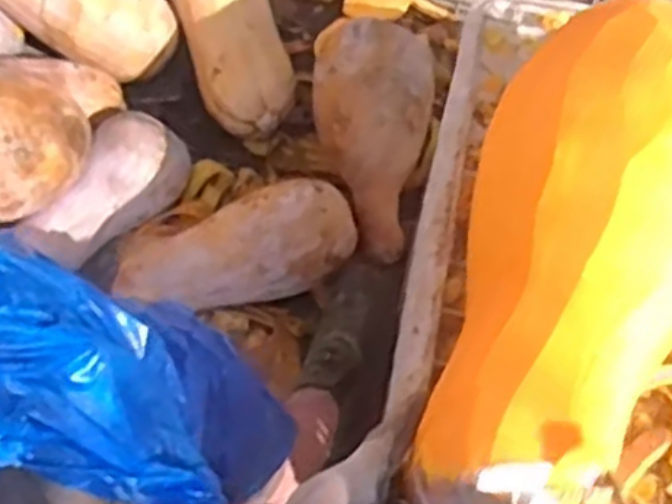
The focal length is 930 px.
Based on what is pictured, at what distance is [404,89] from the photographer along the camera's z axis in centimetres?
98.9

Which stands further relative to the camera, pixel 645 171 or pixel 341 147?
pixel 341 147

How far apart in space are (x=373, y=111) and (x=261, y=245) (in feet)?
0.628

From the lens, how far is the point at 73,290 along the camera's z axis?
0.516 metres

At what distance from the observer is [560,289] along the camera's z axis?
55.2cm

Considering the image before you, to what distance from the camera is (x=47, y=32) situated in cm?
105.4

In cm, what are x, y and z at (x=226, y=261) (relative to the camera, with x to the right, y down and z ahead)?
(-10.8, 0.9, 91.6)

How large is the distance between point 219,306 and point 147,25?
0.345 metres

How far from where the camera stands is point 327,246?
93.9 cm

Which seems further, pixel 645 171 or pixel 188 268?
pixel 188 268

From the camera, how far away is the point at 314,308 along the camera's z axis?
1009 mm

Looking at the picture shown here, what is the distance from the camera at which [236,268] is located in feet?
3.014

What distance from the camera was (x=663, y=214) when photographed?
0.553 m

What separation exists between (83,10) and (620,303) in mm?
712

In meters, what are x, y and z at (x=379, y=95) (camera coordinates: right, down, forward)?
(0.046, -0.167, 0.976)

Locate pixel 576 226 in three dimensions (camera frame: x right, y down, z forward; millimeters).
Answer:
(145, -16, 558)

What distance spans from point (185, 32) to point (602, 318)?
0.695 meters

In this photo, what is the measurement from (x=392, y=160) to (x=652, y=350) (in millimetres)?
486

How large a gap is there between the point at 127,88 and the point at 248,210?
25.6 centimetres

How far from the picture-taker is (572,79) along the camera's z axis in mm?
603
